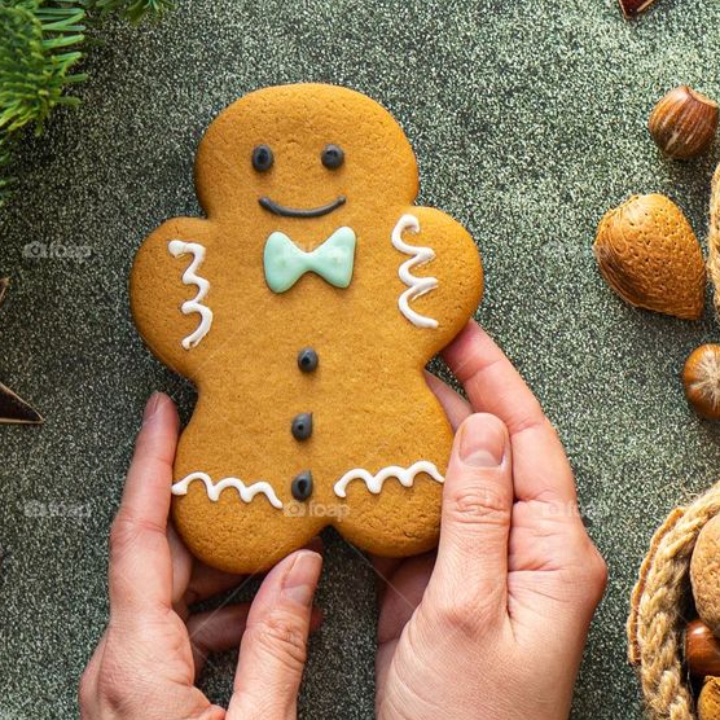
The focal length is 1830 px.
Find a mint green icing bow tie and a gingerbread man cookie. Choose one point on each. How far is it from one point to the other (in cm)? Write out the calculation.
Mint green icing bow tie: pixel (312, 259), depth ≈ 55.9 cm
Gingerbread man cookie: pixel (304, 328), depth ≈ 56.2 cm
Offset across the image ≈ 2.1 cm
Depth offset = 56.2 − 55.9 = 0.3 cm
Straight-line distance = √(offset across the image² + depth offset²) = √(2.1² + 0.3²) = 2.1 cm
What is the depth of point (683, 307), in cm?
58.6
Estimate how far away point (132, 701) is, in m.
0.56
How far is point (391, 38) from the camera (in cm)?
59.6
